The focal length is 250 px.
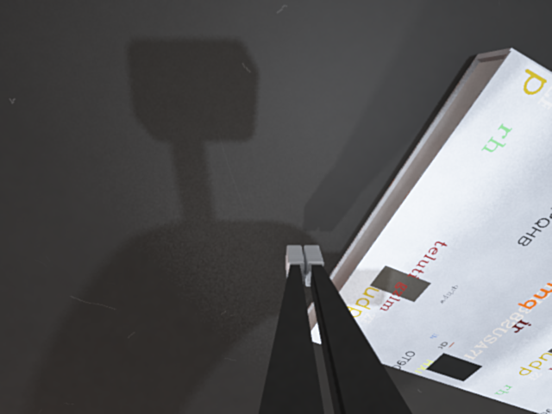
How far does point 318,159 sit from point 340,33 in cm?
5.1

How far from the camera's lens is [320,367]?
0.607ft

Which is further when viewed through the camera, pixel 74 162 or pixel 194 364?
pixel 194 364

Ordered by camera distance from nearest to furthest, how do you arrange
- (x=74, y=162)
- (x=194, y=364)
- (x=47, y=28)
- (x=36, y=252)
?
(x=47, y=28) < (x=74, y=162) < (x=36, y=252) < (x=194, y=364)

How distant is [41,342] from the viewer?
0.583ft

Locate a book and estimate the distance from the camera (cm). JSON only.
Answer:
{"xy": [467, 242], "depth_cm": 11.8}

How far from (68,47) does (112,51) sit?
18mm

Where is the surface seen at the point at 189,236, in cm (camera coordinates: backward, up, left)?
(-13.9, -1.7, 4.8)

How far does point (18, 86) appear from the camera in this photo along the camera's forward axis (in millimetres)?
108

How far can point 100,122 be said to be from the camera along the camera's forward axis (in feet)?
0.374

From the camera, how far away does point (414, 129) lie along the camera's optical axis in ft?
0.371

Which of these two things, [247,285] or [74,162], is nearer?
[74,162]

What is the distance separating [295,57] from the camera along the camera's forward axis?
10.2cm

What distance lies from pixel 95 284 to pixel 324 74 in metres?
0.175

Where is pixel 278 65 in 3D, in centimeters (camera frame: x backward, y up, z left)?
(-10.3, 5.8, -0.1)

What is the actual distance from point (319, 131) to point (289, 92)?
0.021 meters

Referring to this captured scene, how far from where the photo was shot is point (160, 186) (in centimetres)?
12.7

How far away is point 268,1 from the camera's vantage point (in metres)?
0.094
